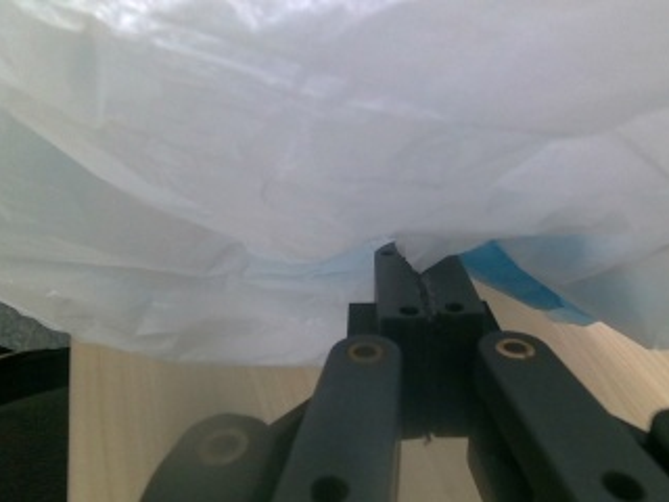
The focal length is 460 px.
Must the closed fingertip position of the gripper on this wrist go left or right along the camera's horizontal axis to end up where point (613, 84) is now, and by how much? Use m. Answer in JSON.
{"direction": "right", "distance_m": 0.032}

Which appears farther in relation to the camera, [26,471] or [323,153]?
[26,471]

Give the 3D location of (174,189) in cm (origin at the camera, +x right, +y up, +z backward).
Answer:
(-3.8, 1.5, -11.2)

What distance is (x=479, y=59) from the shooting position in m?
0.079

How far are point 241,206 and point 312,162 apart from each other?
26 mm

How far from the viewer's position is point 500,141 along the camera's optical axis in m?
0.087

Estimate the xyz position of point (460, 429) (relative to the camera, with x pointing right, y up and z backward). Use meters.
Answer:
(0.024, -0.034, -0.084)

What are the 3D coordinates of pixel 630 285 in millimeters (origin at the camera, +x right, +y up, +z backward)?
(81, -9, -117)

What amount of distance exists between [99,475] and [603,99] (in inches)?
9.20

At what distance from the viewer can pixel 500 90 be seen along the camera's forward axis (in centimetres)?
8.1

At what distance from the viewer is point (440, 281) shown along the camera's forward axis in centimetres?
9.3

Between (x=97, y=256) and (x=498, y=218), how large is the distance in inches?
4.45

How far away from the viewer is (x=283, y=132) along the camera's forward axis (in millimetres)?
93

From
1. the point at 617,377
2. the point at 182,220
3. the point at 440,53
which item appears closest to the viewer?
the point at 440,53

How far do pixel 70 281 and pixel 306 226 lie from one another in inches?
3.11

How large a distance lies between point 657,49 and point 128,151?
10.6 cm

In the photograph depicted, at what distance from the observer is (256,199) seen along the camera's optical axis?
11.0cm

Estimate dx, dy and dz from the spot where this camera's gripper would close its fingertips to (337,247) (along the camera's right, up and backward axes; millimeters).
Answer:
(-17, 7, -11)

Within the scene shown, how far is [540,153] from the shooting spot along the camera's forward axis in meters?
0.087

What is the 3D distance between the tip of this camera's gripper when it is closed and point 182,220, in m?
0.062

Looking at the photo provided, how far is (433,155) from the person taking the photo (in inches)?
3.54

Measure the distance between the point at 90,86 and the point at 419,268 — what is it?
0.084 metres

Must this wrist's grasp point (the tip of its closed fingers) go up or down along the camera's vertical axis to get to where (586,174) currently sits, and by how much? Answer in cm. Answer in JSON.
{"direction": "up", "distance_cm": 2.2}

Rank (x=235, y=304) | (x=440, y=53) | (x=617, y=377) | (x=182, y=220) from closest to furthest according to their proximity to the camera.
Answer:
(x=440, y=53) < (x=182, y=220) < (x=235, y=304) < (x=617, y=377)

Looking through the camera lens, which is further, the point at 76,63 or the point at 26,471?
the point at 26,471

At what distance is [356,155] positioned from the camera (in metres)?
0.093
